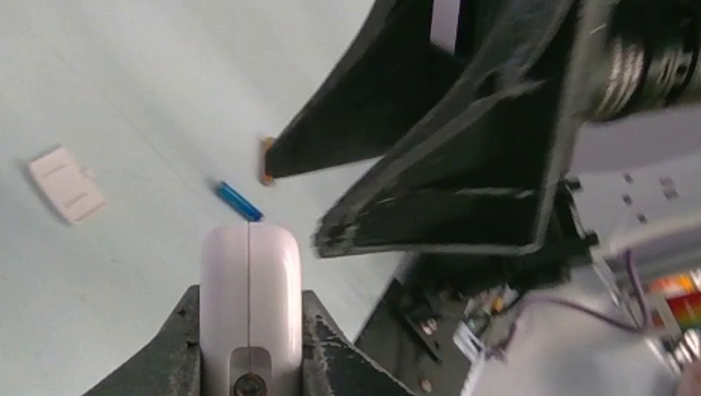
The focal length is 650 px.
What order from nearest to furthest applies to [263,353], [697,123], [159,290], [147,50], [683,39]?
[263,353] < [683,39] < [159,290] < [147,50] < [697,123]

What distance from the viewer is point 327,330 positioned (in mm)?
111

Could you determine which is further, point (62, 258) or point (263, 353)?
point (62, 258)

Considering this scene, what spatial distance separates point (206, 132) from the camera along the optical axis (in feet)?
1.670

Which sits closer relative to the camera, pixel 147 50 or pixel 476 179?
pixel 476 179

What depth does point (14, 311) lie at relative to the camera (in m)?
0.351

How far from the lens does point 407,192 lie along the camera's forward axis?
236 millimetres

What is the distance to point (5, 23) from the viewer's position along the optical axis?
0.417 metres

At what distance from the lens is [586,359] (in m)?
0.795

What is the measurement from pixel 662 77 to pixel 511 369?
1.538ft

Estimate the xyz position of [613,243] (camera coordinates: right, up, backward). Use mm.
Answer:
(208, -38, -550)

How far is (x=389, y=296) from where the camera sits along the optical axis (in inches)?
23.17

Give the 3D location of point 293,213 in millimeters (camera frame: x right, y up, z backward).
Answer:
(-50, -14, -545)

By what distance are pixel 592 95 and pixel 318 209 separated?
0.339 meters

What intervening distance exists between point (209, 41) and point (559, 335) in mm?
514

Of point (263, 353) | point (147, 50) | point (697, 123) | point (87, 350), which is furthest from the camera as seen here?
point (697, 123)

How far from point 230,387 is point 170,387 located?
12 millimetres

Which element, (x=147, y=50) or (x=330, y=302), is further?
(x=330, y=302)

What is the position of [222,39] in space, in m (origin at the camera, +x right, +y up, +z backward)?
(-0.114, 0.139, -0.563)

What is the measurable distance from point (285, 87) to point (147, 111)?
159mm

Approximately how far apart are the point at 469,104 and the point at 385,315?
1.224 ft

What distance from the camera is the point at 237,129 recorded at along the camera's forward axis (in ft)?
1.756

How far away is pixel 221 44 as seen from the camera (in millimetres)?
561
